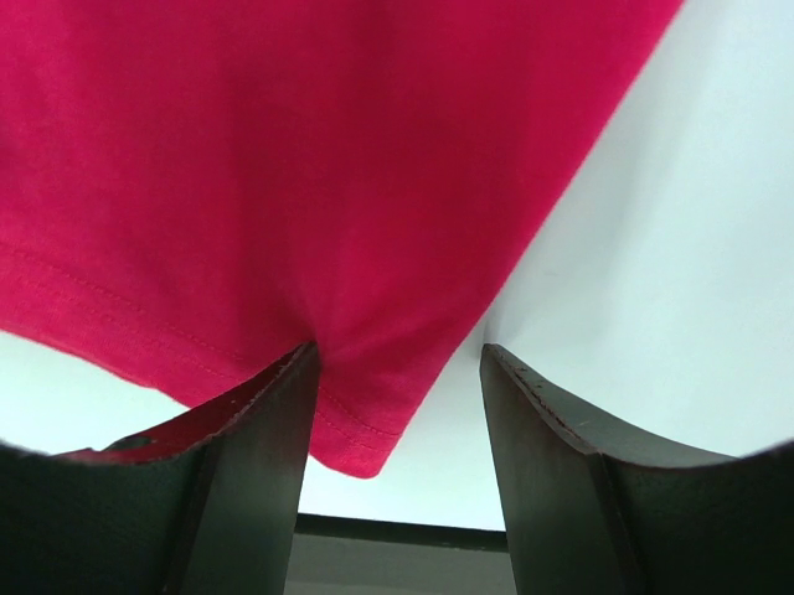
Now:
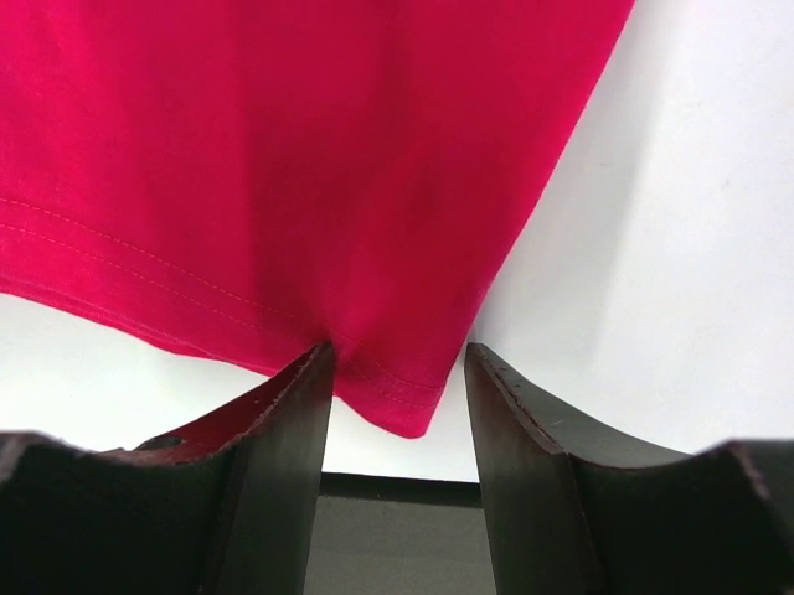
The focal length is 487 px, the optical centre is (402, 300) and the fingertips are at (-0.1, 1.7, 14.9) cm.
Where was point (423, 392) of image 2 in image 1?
[383, 438]
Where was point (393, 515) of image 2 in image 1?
[344, 550]
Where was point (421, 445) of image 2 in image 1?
[375, 487]
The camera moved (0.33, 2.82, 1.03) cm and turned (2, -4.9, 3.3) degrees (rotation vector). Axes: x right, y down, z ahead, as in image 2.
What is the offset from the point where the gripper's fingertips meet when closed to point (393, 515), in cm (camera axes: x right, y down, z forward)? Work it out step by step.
Same point in image 1: (344, 550)
Lens distortion: small
Corrected for the turn = (344, 550) rotated by (-2, 4.9, -3.3) degrees = (400, 572)
Shift in y = 572 - 515 = 57 px
Pixels from centre = 572 - 300 = 272 px
Depth = (focal length * move down - pixels from centre * move ahead) / shift = (487 * 2.82 - 272 * 1.03) / 57 = (1373.34 - 280.16) / 57 = 1093.18 / 57 = 19.2 cm
Right of the camera = (x - centre x) * depth / focal length = (393 - 402) * 19.2 / 487 = -0.4 cm
Down from the camera = (y - centre y) * depth / focal length = (515 - 300) * 19.2 / 487 = 8.5 cm
From the fingertips = (right, down, depth) - fingertips = (-0.4, 8.5, 19.2) - (-0.1, 1.7, 14.9) = (-0.3, 6.8, 4.3) cm
If I closed now, would that point be between the fingertips? no
